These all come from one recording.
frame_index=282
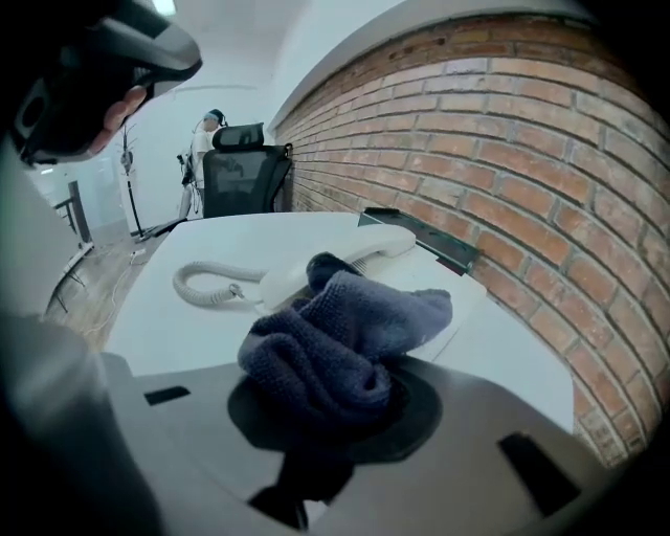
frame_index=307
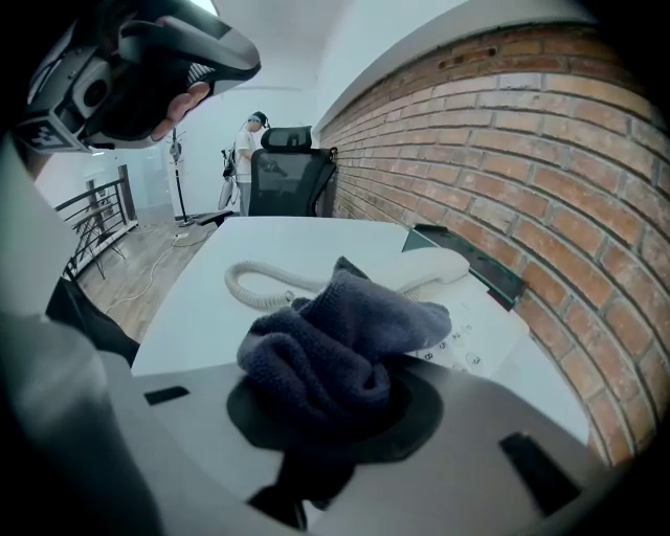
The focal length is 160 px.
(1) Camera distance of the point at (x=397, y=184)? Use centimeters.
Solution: 58.6cm
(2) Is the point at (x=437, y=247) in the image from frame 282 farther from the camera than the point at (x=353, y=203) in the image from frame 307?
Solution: No
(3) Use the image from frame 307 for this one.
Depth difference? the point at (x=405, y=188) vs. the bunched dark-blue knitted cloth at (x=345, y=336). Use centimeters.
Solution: 47.0cm
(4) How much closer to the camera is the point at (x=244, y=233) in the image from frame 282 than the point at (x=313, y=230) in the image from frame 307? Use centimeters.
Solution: 8.6cm
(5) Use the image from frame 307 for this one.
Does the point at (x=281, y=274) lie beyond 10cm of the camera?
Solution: Yes
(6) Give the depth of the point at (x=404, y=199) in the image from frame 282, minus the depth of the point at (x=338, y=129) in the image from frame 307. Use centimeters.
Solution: -83.2cm
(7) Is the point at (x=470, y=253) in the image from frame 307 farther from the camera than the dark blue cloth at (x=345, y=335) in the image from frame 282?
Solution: Yes
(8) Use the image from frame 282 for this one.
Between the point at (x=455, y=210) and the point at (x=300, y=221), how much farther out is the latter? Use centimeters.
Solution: 14.5cm
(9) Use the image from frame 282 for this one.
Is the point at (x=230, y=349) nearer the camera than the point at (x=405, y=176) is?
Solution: Yes
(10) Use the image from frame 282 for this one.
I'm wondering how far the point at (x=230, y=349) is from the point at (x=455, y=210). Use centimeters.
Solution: 45.3cm
